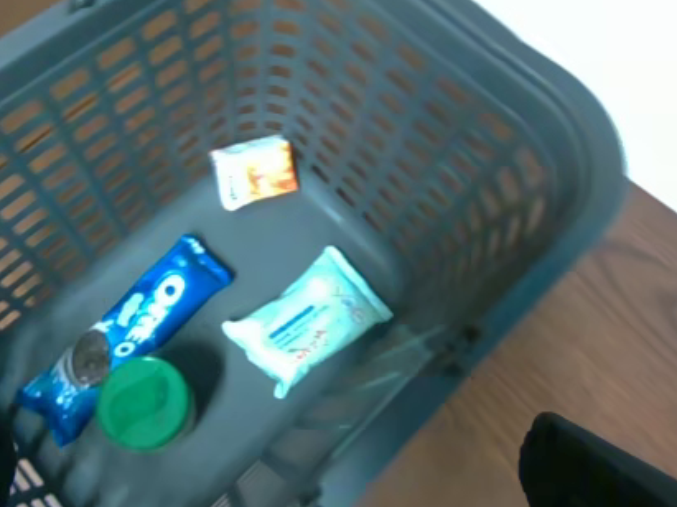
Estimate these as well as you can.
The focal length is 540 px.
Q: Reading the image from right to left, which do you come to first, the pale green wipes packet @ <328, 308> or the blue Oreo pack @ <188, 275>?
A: The pale green wipes packet
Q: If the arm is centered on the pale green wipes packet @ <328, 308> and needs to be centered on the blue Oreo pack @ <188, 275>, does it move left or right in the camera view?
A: Left
